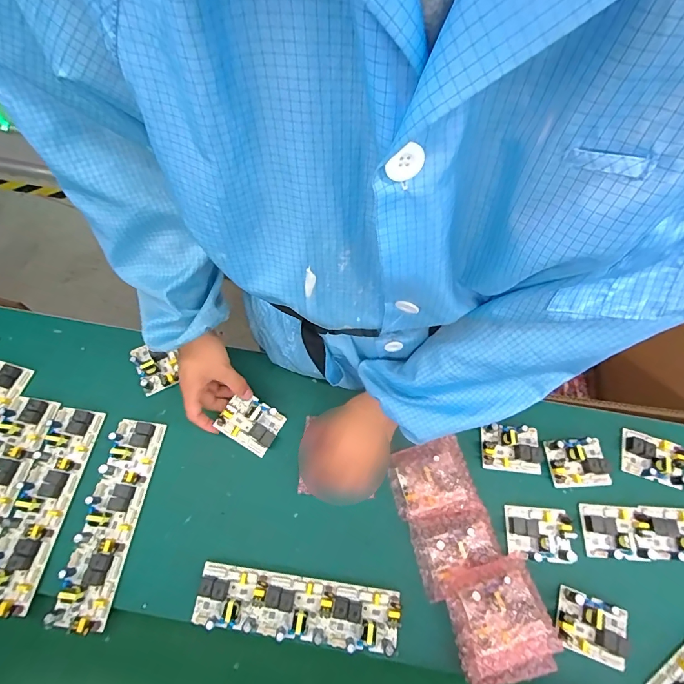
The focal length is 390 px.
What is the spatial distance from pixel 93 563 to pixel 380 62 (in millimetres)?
577

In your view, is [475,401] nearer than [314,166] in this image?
No

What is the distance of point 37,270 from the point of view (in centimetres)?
161.3

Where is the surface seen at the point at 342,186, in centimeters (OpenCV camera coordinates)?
(0.0, -9.7, 24.4)

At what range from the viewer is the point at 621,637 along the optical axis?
1.511 ft

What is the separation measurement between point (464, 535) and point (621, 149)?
45.4 centimetres

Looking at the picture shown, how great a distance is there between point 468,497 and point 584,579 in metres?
0.17

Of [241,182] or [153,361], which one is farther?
[153,361]

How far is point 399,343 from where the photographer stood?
0.42 m

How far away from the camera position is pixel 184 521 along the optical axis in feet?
1.65

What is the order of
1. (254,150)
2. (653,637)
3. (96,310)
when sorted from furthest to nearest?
(96,310)
(653,637)
(254,150)

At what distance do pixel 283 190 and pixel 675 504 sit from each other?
2.139 ft

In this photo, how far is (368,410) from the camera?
477 mm

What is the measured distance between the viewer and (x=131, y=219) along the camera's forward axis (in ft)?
1.26

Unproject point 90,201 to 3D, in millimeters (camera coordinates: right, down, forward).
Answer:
(-245, -138, 380)

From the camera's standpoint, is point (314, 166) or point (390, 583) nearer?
point (314, 166)

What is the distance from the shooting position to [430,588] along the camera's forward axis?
47.4 cm

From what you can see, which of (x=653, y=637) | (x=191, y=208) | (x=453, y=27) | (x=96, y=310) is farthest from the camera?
(x=96, y=310)

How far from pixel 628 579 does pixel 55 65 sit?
0.75 metres

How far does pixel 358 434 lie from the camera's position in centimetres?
48.1

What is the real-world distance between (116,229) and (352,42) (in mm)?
315

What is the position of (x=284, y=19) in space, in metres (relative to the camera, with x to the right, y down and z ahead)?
(-0.026, -0.145, 0.175)

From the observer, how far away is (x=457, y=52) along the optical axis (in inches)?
5.67
